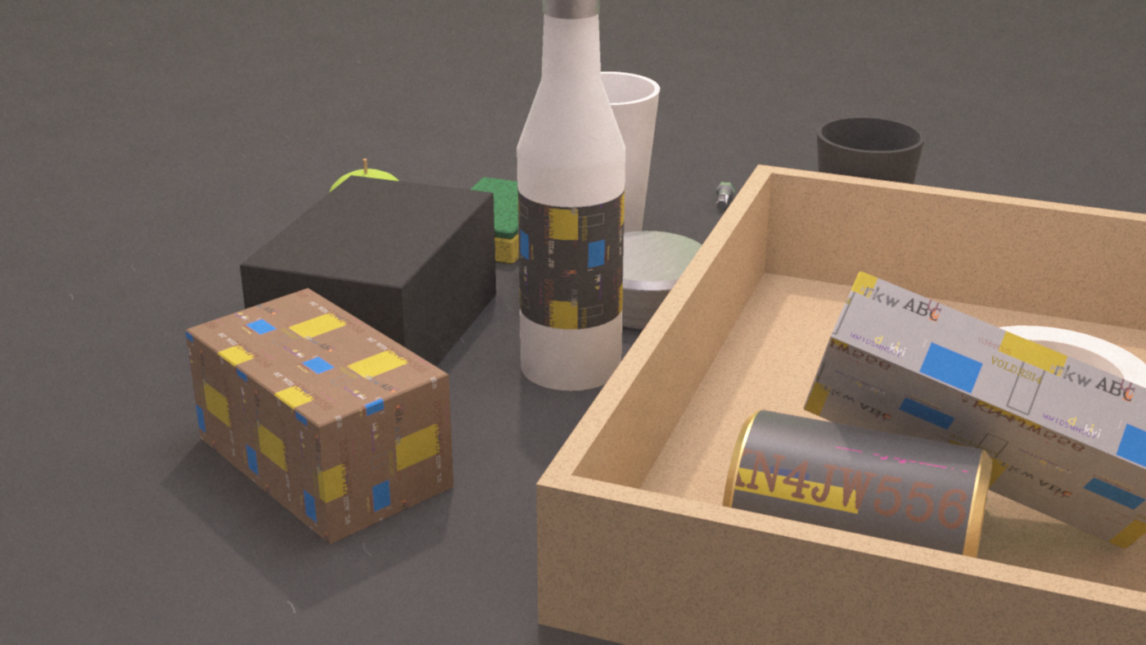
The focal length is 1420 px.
Question: The box at column 388, row 259 is how far from the camera? Report lengths in cm.
Answer: Approximately 80.8 cm.

Question: i need the depth for the bolt at column 724, row 194
Report lengths in cm.
Answer: Looks like 106.1 cm.

Question: How far is the bolt at column 724, row 194 away from the box at column 388, row 259? Report lengths in cm.
Answer: Around 34.0 cm, point to point.

Question: camera to the bottle at column 570, row 211 distance pls
Report lengths in cm.
Answer: The camera is 77.0 cm from the bottle at column 570, row 211.

Question: What's the camera-distance offset of the spot at column 942, row 281 beyond the spot at column 457, row 430? Report lengths in cm.
Answer: The spot at column 942, row 281 is 13.2 cm farther back.

Question: Estimate the distance that separates the spot at column 942, row 281 and the bottle at column 570, row 211. Report lengths in cm.
Answer: Roughly 28.2 cm in a straight line.

Question: Please estimate how far the spot at column 205, row 44 lies from the spot at column 457, row 430. Report lengths in cm.
Answer: It comes to 80.4 cm.

Question: Can you see whether the spot at column 604, row 512 or the spot at column 377, row 133 is farther from the camera?
Answer: That's the spot at column 377, row 133.

